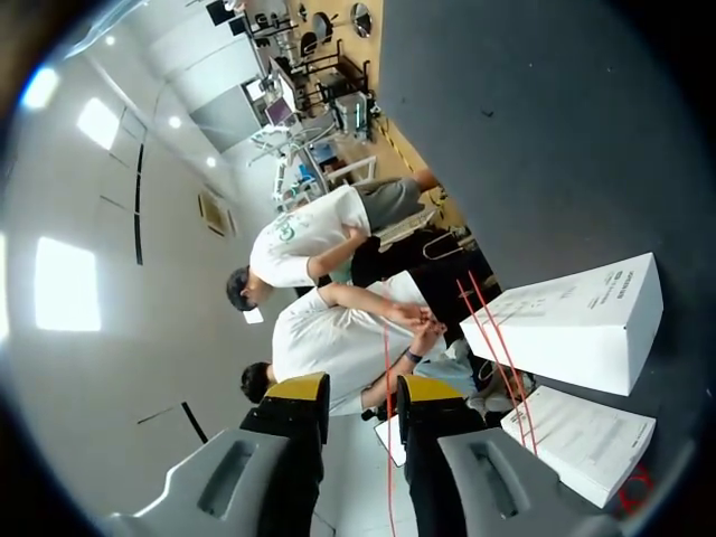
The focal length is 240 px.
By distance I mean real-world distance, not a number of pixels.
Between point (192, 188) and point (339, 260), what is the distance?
132.76 inches

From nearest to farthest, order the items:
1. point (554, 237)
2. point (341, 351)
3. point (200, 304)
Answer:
point (554, 237)
point (341, 351)
point (200, 304)

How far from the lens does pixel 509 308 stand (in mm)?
254

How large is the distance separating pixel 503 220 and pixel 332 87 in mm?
2378

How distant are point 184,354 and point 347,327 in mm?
1854

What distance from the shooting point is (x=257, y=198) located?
4.58m

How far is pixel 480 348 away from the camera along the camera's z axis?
0.30 metres

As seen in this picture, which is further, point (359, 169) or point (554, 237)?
point (359, 169)

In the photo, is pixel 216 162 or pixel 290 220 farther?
pixel 216 162

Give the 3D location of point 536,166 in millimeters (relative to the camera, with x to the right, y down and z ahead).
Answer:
(188, -117, 186)

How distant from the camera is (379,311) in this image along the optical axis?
777 mm

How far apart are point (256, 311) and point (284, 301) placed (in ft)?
5.12

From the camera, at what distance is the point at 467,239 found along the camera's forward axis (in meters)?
1.50

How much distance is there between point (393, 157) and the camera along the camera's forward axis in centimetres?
225.1

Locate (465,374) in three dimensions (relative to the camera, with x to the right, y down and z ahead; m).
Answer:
(0.541, 0.535, 1.092)

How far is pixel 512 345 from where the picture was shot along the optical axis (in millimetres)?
211

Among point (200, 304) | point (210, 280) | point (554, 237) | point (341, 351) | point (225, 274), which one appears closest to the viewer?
point (554, 237)

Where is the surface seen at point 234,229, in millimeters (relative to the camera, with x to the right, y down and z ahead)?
(-2488, -839, 3975)

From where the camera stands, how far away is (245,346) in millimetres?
2781

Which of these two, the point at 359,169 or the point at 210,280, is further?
the point at 359,169

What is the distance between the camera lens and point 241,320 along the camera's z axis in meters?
2.99

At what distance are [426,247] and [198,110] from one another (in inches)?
201.16

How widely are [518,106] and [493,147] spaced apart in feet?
0.24
